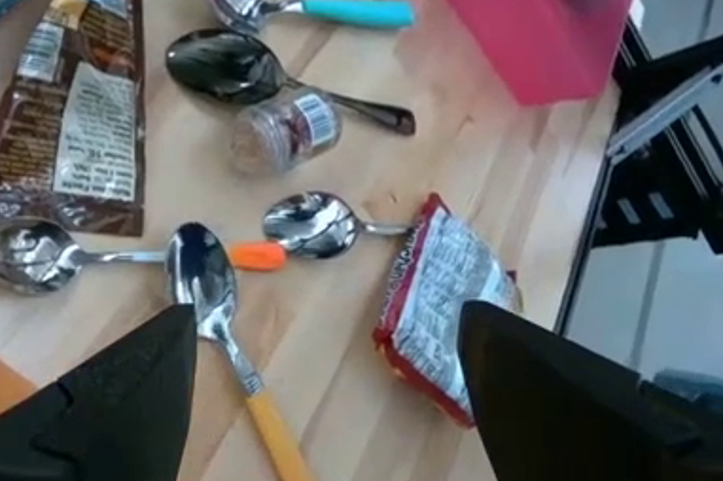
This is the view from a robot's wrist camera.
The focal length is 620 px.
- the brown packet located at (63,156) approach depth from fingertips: 18 centimetres.
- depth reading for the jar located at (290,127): 33 centimetres.
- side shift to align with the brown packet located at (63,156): Left 11 centimetres.
